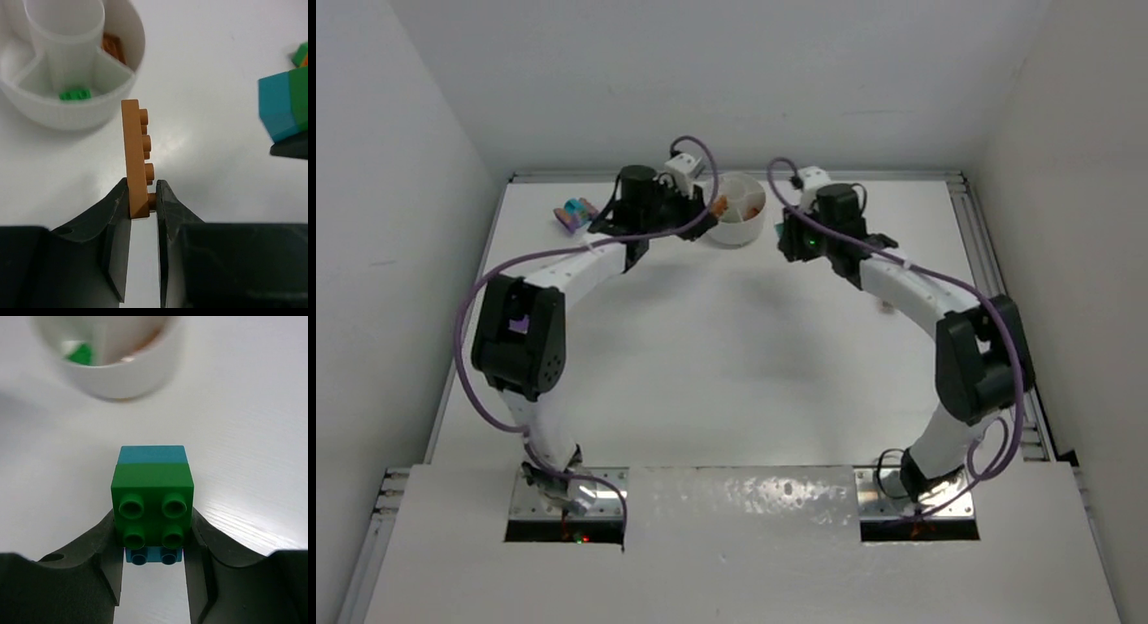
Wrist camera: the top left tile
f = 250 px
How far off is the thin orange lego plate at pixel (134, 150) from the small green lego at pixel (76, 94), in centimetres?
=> 16.1
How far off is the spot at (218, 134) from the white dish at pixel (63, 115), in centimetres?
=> 21.2
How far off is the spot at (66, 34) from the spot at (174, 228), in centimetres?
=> 22.7
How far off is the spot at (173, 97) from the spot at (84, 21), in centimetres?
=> 15.6
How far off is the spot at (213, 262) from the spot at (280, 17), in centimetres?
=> 54.7
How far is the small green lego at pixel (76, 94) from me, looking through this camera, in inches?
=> 10.4
